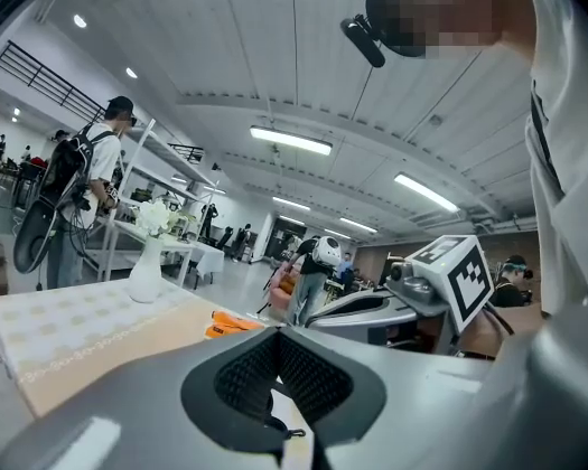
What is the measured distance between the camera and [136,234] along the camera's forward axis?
120.8cm

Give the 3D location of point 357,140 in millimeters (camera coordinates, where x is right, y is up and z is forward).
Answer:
(954, 1404, 2300)

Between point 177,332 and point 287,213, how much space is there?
4682 millimetres

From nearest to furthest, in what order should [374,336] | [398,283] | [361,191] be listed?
[374,336], [398,283], [361,191]

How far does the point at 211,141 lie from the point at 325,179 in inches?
108.84

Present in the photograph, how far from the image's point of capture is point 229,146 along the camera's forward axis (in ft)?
11.62

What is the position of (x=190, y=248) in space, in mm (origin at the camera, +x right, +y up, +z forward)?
(-1156, -148, 1703)

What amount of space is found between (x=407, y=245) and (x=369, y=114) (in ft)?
13.56

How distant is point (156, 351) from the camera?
242mm

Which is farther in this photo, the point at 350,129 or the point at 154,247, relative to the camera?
the point at 350,129

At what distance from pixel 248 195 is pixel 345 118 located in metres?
3.47

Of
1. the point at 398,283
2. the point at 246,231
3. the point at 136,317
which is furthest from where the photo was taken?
the point at 246,231

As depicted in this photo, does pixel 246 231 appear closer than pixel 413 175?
No

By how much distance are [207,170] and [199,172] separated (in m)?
1.15

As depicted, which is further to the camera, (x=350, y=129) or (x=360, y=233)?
(x=360, y=233)

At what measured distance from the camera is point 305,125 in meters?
2.33

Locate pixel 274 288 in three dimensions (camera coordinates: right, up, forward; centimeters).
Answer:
(-28.8, -82.1, 251.3)

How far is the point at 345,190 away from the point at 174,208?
359.8 centimetres

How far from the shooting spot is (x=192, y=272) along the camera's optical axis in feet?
9.52

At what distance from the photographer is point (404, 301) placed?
146 mm

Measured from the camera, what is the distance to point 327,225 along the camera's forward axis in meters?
4.91

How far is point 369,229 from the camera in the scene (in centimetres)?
479.4

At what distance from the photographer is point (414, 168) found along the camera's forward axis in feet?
7.71
